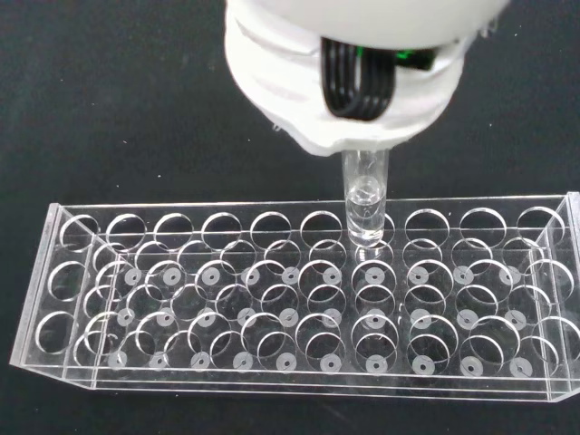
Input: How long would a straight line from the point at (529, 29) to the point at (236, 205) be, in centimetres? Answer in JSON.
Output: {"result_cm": 24.3}
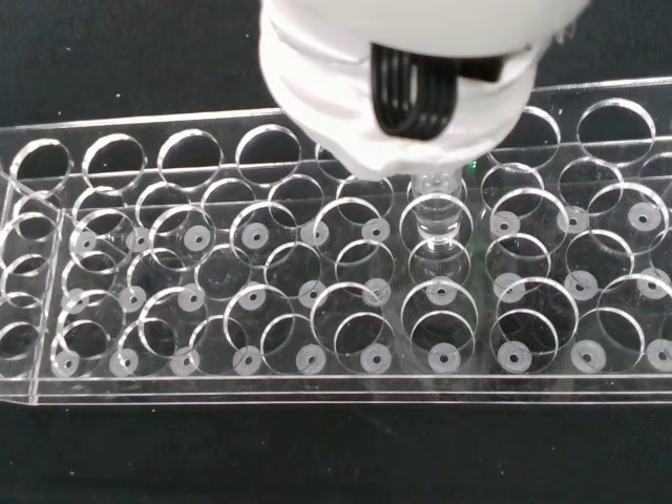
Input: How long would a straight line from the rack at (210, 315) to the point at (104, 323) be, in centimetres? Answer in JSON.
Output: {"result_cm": 4.2}
